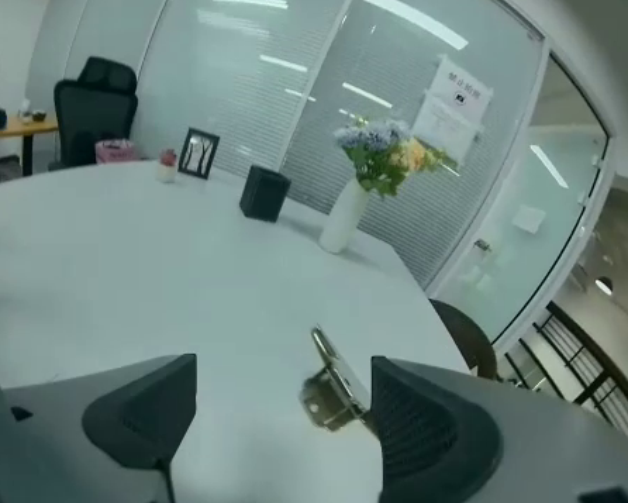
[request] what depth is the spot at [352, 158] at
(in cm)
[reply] Roughly 46.1 cm.
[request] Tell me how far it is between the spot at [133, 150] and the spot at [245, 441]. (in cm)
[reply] Roughly 140.8 cm.
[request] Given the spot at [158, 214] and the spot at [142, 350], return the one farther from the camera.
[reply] The spot at [158, 214].
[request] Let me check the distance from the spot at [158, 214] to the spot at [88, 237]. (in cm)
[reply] Roughly 14.7 cm.
